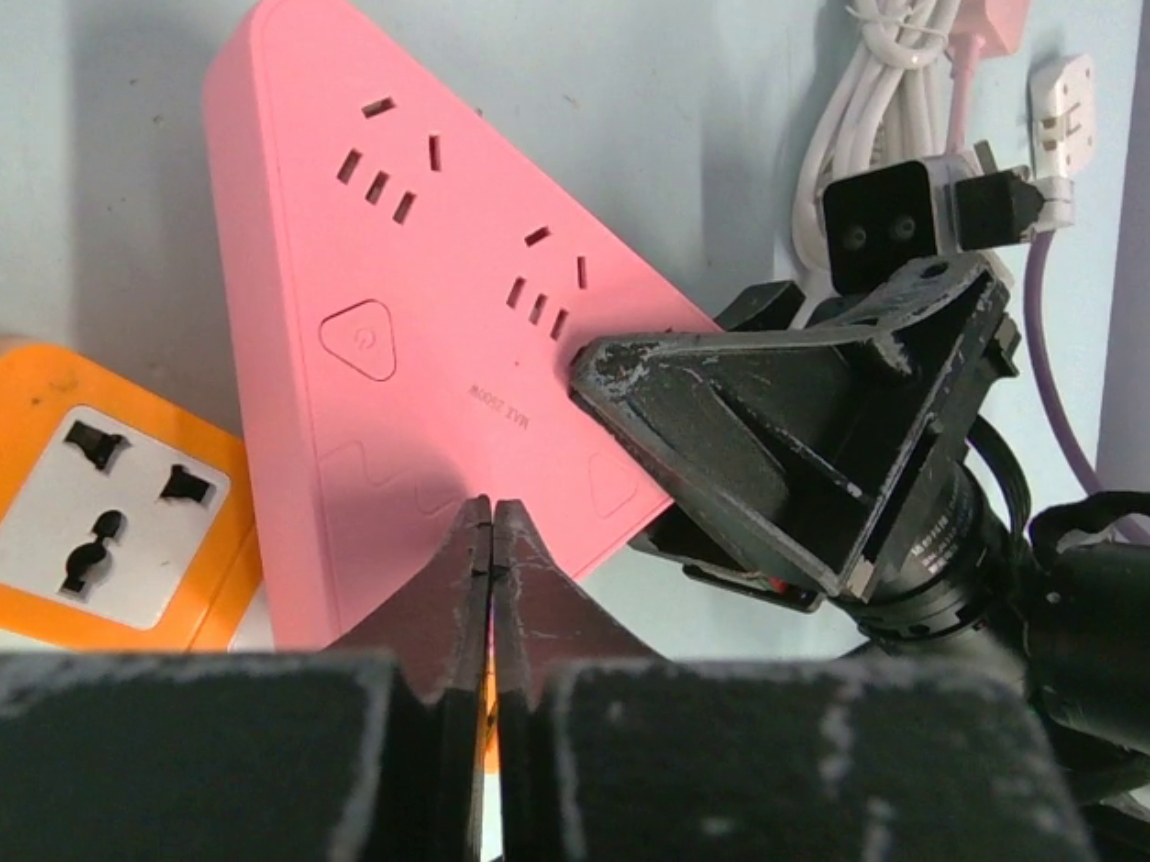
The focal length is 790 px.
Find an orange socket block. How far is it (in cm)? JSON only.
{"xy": [65, 527], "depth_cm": 14.4}
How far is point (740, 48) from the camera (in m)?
0.291
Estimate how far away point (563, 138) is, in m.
0.245
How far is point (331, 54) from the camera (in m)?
0.143
